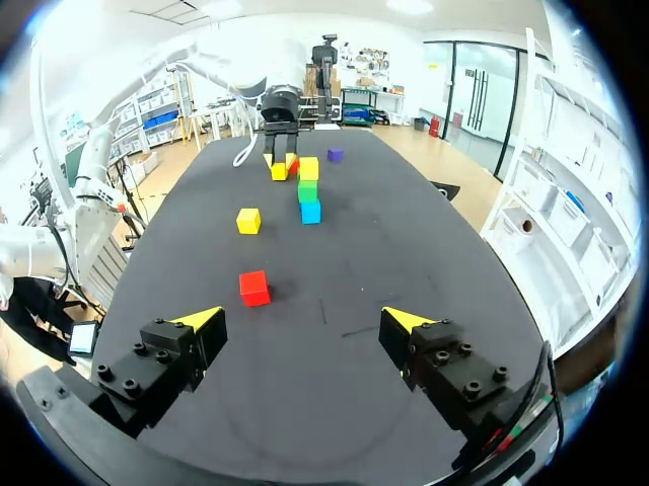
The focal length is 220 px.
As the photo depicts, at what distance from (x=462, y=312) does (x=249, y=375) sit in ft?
0.908

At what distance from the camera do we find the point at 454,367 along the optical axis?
0.046 metres

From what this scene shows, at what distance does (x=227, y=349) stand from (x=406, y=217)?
14.27 inches

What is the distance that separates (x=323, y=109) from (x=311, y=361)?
9.362 feet

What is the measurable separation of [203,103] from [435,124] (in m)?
4.859

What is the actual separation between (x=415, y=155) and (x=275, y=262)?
3180 mm

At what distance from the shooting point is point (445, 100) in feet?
10.562

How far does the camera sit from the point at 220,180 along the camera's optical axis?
0.490 m

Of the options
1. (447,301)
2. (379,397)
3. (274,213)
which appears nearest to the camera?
(379,397)

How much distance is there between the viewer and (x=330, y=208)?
0.397 m

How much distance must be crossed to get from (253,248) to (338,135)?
2.013 feet

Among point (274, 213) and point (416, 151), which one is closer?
point (274, 213)

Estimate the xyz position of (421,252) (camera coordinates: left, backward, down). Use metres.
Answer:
(-0.177, -0.310, 0.027)

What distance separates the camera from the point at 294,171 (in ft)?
1.628

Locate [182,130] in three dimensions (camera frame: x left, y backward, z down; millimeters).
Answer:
(2576, -3352, -2118)

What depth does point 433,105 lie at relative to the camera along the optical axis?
3.644m

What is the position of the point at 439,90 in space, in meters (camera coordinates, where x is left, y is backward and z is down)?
(-2.816, -3.240, -3.175)

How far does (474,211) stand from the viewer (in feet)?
5.816

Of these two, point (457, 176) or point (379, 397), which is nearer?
point (379, 397)

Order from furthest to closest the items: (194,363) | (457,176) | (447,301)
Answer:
(457,176), (447,301), (194,363)

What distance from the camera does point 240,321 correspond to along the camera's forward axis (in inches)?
9.05

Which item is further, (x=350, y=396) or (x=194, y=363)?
(x=350, y=396)

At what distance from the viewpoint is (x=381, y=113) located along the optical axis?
3.966 m
